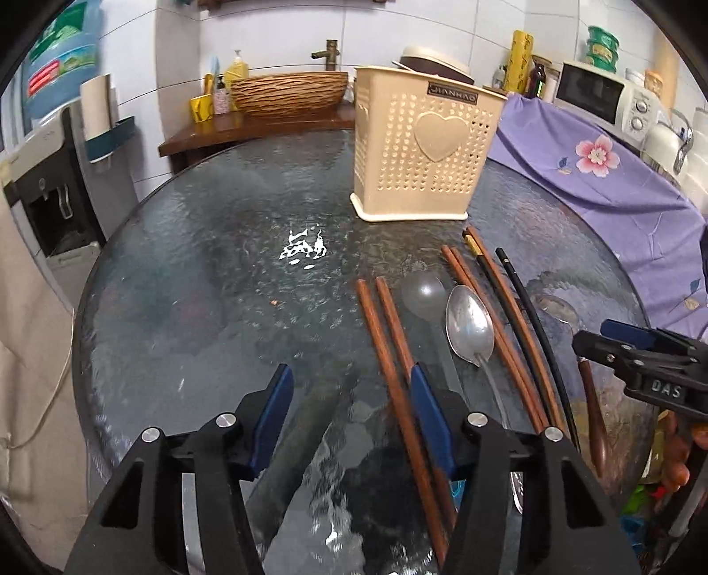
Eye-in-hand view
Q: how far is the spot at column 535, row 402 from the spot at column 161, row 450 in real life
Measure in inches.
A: About 7.9 inches.
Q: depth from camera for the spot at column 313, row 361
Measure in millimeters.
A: About 164 millimeters.
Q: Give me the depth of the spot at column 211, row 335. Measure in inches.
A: About 6.7 inches.
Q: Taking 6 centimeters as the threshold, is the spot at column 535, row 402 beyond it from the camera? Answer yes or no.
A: Yes.
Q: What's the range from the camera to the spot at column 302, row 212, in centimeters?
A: About 27.9 centimeters.
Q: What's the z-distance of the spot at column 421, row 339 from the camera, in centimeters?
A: About 17.8 centimeters.
